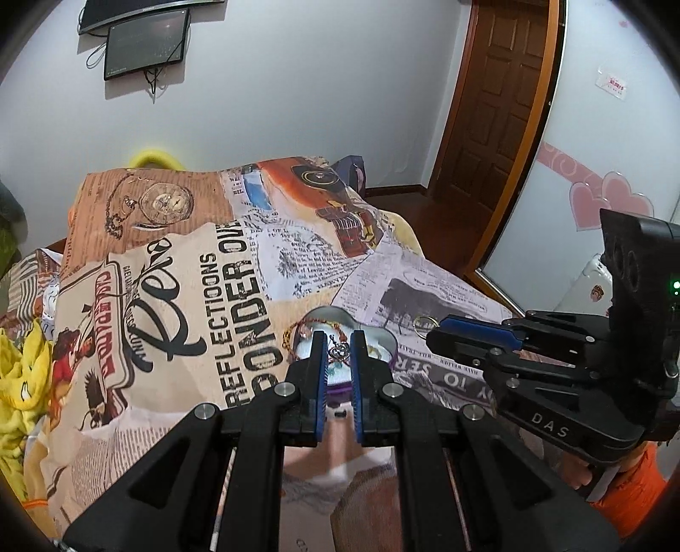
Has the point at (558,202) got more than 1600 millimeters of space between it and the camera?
nope

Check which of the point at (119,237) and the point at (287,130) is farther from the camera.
It's the point at (287,130).

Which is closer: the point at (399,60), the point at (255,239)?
I'd say the point at (255,239).

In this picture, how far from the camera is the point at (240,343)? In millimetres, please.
The depth is 257 millimeters.

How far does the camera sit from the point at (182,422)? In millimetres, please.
About 58 millimeters from the camera.

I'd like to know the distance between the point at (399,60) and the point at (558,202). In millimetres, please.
Approximately 1323 millimeters.

